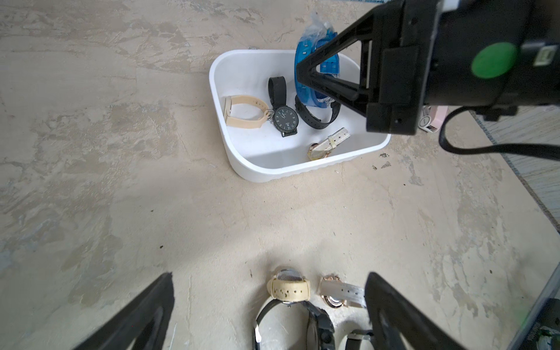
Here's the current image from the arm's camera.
> tool tip to the black rubber watch located at (284,118), in tool frame
In m, please. Format: JSON Use signs: + is right and up and forward.
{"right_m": 0.022, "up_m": 0.018, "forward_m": 0.239}
> Please tell me how far I should go up or down in the gripper frame to center on the cream-strapped watch located at (234,122). In m, please. Format: JSON Count up as positive.
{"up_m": 0.024}
> you're the gripper. is the white storage box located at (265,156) less than 0.1m from your fingertips? Format: JSON
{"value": false}
> Depth to the cream-strapped watch located at (234,122), please. In m, please. Format: JSON
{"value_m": 0.256}
> Is the cream-strapped watch located at (234,122) right of the gripper or left of it? Format: JSON
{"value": "left"}
